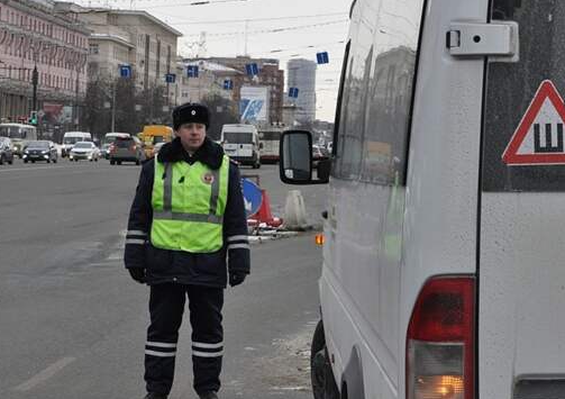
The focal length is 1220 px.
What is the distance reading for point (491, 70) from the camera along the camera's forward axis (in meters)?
3.02

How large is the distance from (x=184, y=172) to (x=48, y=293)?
6.51 meters

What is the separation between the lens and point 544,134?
3.01 meters

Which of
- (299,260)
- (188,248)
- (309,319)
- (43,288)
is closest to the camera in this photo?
(188,248)

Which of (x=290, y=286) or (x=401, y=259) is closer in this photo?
(x=401, y=259)

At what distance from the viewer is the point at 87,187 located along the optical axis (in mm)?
41561

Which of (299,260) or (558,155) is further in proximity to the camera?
(299,260)

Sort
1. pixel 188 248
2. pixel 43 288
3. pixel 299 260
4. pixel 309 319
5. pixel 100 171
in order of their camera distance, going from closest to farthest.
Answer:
pixel 188 248, pixel 309 319, pixel 43 288, pixel 299 260, pixel 100 171

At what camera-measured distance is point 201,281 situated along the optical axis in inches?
278

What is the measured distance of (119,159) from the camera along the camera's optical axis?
261 ft

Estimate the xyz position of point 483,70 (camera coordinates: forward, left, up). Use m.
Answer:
(3.02, -0.50, 0.32)

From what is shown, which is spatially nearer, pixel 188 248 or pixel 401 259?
pixel 401 259

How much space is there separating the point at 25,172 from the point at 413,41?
172 ft

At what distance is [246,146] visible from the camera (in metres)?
75.6

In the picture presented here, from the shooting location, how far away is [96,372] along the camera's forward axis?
8535mm

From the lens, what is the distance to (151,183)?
713cm

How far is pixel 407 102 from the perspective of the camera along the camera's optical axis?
10.8ft

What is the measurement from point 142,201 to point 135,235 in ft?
0.68

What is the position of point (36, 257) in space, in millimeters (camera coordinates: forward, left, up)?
(17417, 3496, -830)

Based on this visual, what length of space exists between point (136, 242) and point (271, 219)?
15959 millimetres

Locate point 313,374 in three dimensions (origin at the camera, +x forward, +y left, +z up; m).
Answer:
(6.74, -0.17, -0.97)

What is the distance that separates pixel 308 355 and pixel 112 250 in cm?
1018

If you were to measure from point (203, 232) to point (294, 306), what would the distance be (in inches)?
214
